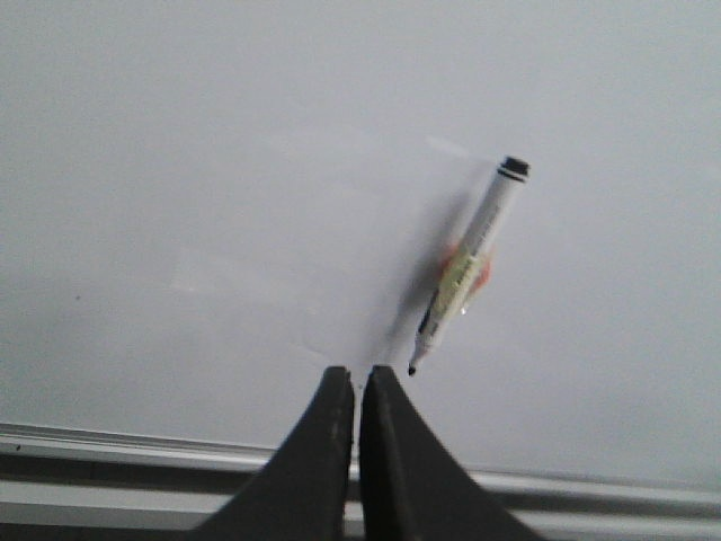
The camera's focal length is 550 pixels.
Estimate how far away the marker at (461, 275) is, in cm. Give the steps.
Real size ~ 11.6 cm
Opposite edges: (424, 356), (515, 159)
Size in the image = sqrt((515 - 424)**2 + (356 - 159)**2) = 217 px
Depth = focal length * real size / size in the image = 550 * 11.6 / 217 = 29.4 cm
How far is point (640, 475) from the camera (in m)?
0.442
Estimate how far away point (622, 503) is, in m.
0.460
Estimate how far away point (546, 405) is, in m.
0.379
